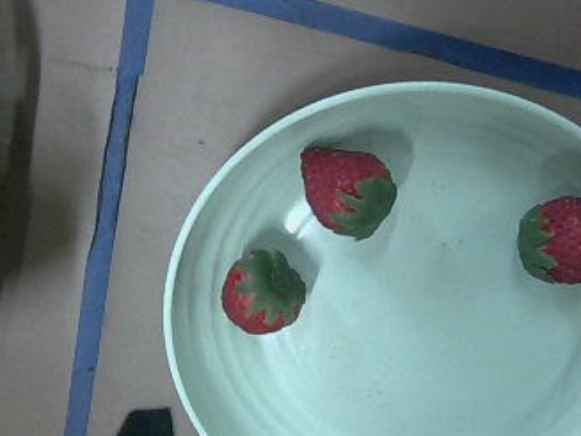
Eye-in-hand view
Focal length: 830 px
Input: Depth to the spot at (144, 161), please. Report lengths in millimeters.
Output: The camera is 328 millimeters from the spot at (144, 161).
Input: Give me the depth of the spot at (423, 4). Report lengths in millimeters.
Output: Roughly 291 millimeters.
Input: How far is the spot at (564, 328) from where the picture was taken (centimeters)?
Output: Close to 32.1 centimeters.
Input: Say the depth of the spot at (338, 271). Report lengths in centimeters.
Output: The spot at (338, 271) sits about 32.5 centimeters away.
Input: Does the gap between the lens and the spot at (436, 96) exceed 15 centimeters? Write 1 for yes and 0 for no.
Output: 1
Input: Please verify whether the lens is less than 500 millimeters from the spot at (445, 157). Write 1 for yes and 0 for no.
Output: 1
